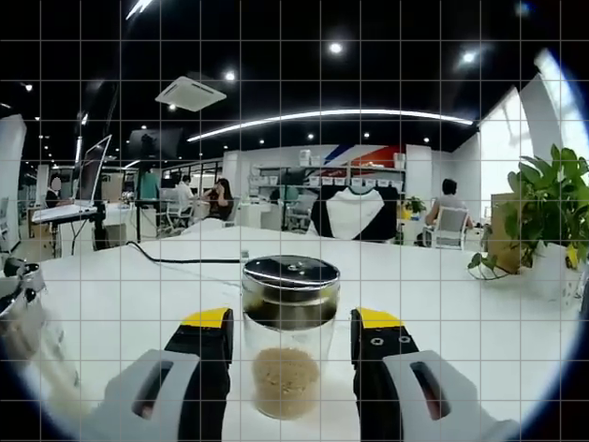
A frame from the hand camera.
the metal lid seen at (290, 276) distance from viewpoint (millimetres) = 94
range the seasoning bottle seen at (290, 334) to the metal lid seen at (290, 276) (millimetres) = 29
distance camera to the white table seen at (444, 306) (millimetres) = 247
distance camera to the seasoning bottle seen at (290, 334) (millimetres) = 84
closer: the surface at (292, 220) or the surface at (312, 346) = surface at (312, 346)
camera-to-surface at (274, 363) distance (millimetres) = 88
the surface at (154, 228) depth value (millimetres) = 1707
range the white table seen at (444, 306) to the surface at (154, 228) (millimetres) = 2272
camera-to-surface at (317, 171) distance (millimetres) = 4882
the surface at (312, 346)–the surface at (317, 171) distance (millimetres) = 5003
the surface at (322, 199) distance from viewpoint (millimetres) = 1060
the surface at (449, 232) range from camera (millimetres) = 1696
